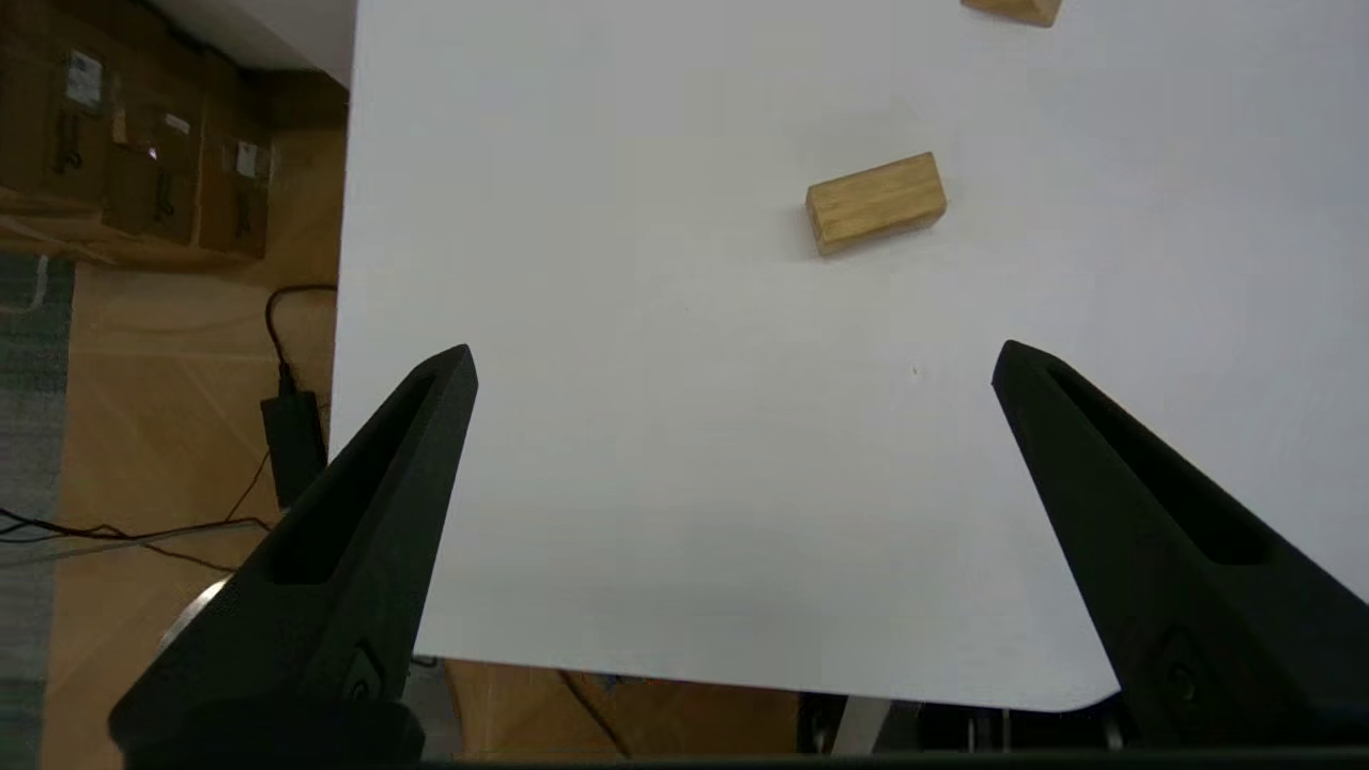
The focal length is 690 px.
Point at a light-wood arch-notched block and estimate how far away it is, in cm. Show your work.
Position in the image: (876, 201)
Opposite edges: (810, 224), (942, 184)
Apparent size = √((942 - 810)² + (224 - 184)²) = 138 px
Physical size ≈ 6.4 cm
Depth = focal length · physical size / apparent size = 690 · 6.4 / 138 = 32.0 cm
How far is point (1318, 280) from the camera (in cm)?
33.3
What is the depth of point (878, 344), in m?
0.355
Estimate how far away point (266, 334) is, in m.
1.211
